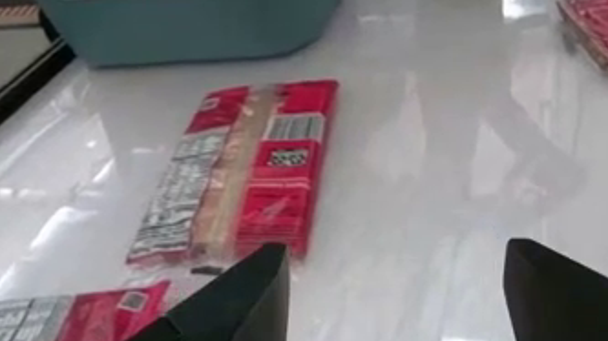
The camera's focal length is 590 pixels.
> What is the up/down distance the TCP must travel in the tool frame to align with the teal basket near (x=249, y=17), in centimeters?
1.1 up
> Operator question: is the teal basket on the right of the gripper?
no
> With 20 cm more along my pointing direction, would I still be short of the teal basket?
yes
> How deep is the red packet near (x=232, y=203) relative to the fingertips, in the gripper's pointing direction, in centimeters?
20.9
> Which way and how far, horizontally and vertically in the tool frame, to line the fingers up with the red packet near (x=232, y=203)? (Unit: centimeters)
7.1 to the left and 7.5 down
